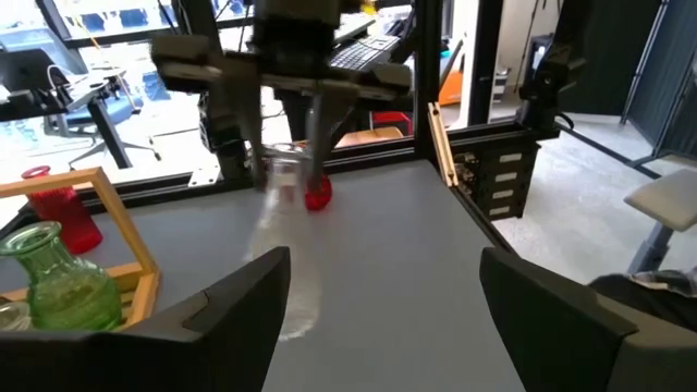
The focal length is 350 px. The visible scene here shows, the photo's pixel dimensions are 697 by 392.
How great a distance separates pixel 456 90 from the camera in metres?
2.780

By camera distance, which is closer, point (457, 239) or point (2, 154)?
point (457, 239)

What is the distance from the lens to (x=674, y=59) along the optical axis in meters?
2.214

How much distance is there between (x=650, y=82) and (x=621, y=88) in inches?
8.65

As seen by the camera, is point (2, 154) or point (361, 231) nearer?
point (361, 231)

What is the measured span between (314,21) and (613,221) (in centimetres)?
203.4

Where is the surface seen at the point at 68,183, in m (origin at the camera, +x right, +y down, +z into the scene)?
(-0.298, -0.017, 0.367)

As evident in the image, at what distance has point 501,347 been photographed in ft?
1.137

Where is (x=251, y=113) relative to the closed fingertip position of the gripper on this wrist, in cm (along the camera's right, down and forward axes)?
(-8.4, -8.2, 14.7)

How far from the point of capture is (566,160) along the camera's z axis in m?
2.297

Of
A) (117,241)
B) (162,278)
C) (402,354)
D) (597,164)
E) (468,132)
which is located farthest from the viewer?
(597,164)

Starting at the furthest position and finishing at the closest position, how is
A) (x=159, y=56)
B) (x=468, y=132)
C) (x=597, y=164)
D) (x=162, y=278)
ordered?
1. (x=597, y=164)
2. (x=468, y=132)
3. (x=162, y=278)
4. (x=159, y=56)

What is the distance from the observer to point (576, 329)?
67mm

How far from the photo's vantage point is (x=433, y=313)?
38.8 cm

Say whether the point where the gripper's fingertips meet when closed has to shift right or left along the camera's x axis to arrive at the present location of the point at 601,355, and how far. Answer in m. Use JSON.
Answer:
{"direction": "right", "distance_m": 0.034}

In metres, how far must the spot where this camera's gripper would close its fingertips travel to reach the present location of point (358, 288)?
0.330

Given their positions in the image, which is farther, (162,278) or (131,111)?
(131,111)

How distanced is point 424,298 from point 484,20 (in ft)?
5.868

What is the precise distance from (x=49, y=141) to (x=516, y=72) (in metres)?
3.921

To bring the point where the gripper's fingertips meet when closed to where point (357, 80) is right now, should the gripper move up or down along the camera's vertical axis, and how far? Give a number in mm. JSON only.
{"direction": "up", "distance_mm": 110}

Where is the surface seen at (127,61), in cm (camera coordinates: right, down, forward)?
(-183.0, -113.2, 285.6)

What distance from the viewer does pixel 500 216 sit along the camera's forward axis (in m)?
0.783

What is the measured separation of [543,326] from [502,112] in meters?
3.385

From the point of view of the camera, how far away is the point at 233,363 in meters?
0.068

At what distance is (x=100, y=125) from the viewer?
1.909m

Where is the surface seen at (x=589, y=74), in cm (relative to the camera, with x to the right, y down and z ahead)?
(181.4, -95.5, 266.0)

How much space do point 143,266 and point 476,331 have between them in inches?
15.95
